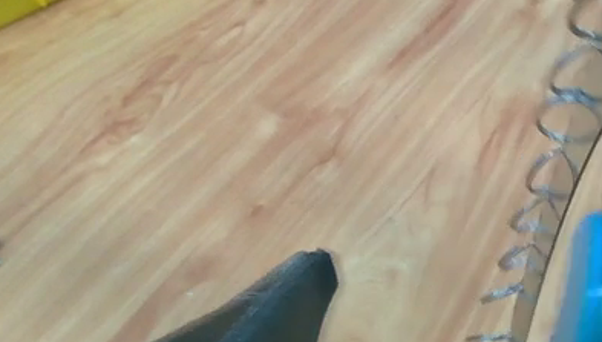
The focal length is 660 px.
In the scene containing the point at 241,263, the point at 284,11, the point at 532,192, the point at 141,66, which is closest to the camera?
the point at 241,263

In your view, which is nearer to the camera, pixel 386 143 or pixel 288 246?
pixel 288 246

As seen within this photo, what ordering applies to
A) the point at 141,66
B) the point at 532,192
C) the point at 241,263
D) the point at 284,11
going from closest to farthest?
1. the point at 241,263
2. the point at 532,192
3. the point at 141,66
4. the point at 284,11

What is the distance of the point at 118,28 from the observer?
1.607ft

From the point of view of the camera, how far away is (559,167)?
1.451ft

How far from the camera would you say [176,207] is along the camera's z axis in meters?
0.41

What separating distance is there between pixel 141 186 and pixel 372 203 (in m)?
0.14

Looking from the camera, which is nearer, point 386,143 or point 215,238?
point 215,238

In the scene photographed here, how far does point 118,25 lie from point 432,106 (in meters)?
0.22

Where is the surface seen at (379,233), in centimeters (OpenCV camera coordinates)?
(4.9, 3.9, 40.7)

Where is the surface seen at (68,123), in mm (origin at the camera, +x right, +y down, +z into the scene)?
(-137, -28, 441)

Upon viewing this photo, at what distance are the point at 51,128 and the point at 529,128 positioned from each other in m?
0.31

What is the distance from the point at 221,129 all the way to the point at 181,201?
0.06 metres

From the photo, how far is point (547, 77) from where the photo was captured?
1.629 feet

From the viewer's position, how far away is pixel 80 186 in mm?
416

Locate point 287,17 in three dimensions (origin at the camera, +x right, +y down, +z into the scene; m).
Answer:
(-0.008, -0.114, 0.509)

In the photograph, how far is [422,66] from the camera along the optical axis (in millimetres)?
491

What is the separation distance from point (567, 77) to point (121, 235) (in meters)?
0.34

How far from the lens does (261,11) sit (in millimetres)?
510

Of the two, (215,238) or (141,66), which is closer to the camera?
(215,238)

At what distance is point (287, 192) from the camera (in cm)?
42.2

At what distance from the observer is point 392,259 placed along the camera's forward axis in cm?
39.8
